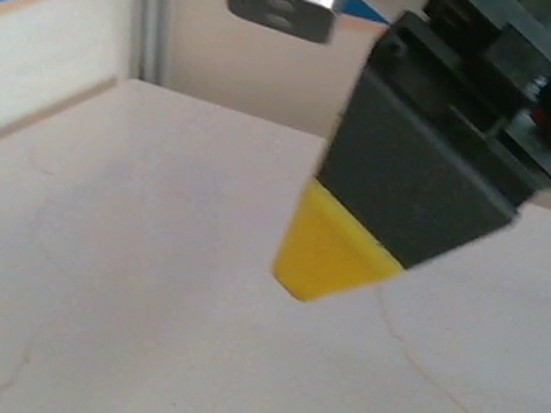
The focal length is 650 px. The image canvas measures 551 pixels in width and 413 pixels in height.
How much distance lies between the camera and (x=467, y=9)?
0.570ft

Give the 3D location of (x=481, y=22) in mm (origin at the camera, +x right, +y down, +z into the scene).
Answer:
(56, -50, 174)

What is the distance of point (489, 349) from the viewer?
46.4cm

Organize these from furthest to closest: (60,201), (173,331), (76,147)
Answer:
(76,147), (60,201), (173,331)

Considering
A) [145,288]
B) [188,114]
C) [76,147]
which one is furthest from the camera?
[188,114]

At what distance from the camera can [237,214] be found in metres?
0.570

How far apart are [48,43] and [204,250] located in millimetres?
326

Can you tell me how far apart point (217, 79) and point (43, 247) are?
1.290 feet

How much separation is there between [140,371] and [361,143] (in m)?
0.276

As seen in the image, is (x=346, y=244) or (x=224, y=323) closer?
(x=346, y=244)

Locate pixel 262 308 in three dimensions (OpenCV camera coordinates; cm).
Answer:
(-1.0, 7.3, 46.9)

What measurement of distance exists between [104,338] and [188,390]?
0.069 metres

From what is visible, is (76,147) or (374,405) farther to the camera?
(76,147)

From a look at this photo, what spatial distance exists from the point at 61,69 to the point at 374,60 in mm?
608

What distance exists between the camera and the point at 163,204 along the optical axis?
570 mm

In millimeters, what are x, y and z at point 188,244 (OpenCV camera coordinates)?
(-71, 30, 524)

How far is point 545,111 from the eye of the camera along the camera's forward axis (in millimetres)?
181

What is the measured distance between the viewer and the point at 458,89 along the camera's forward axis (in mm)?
183

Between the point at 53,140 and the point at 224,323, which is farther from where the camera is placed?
the point at 53,140

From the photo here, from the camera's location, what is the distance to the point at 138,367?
0.406 metres

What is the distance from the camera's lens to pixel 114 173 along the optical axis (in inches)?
23.75

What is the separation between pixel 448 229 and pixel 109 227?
15.56 inches

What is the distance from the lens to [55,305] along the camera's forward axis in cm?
44.3
